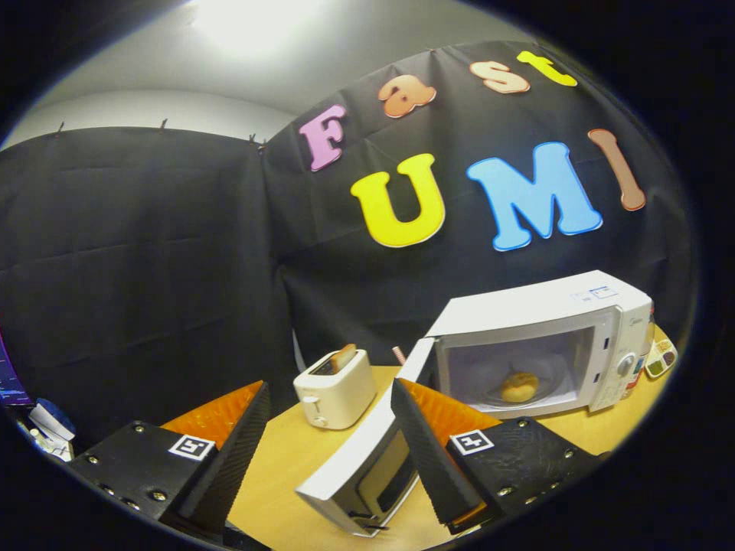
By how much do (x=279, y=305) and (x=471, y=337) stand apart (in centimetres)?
81.3

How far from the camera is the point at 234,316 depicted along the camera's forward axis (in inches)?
31.25

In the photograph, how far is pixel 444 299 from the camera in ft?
2.40

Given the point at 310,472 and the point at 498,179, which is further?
the point at 498,179

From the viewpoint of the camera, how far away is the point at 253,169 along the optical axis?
969mm

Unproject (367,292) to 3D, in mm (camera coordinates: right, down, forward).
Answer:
(2, 68, 863)

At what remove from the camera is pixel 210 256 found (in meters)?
0.76

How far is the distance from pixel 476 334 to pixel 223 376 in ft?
2.65

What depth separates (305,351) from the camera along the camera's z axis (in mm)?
1040

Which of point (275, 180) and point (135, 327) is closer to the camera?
point (135, 327)

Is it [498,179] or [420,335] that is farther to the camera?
[420,335]

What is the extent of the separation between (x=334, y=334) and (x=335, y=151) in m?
0.82

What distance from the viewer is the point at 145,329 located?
1.690 feet

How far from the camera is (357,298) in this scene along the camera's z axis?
0.89m

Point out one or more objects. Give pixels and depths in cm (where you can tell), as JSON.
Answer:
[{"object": "white box-shaped microwave", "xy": [540, 337]}, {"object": "clear glass plate", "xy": [526, 383]}, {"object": "cream-coloured toaster", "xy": [334, 388], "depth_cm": 44.3}, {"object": "light wooden table", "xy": [285, 467], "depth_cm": 32.7}, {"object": "dark window", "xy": [396, 484]}]

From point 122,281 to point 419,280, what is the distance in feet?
3.03

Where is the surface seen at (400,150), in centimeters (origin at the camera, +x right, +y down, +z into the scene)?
(12.4, -47.7, 73.8)

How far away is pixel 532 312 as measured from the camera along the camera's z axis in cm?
33.8
